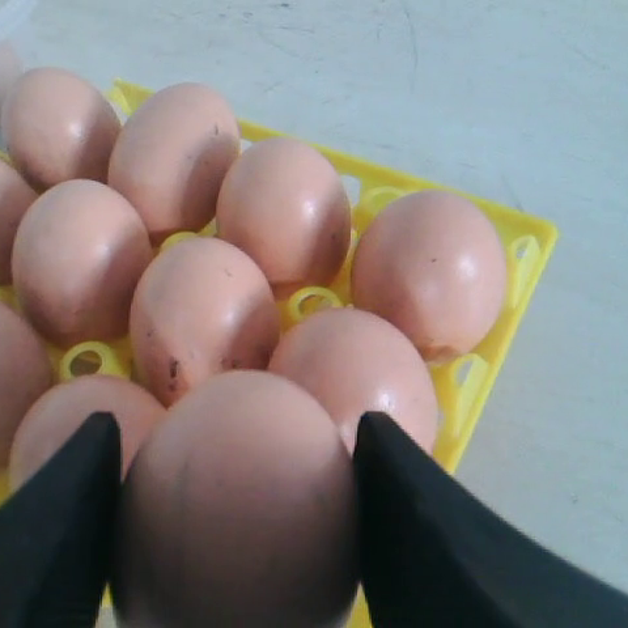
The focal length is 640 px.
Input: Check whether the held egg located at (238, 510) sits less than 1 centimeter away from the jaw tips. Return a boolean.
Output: false
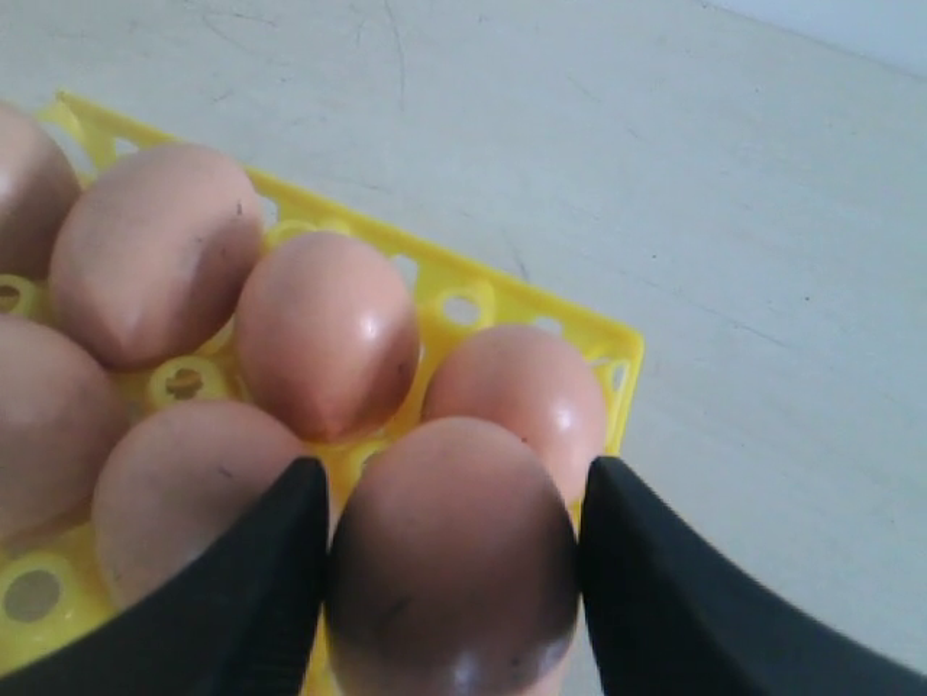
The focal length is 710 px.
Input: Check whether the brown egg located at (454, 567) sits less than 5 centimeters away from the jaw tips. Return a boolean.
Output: true
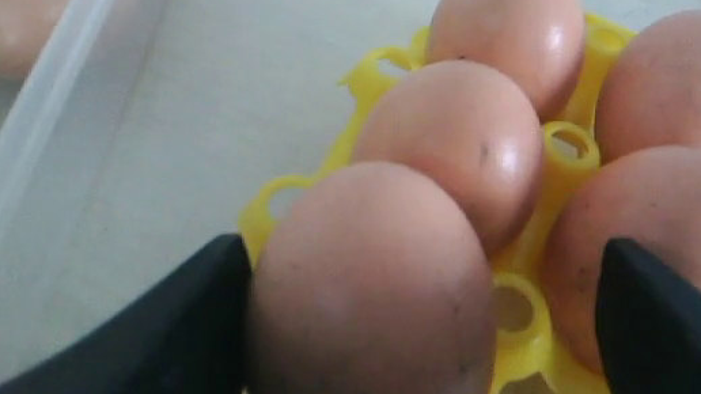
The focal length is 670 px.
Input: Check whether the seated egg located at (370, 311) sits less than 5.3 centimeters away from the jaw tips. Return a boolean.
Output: true
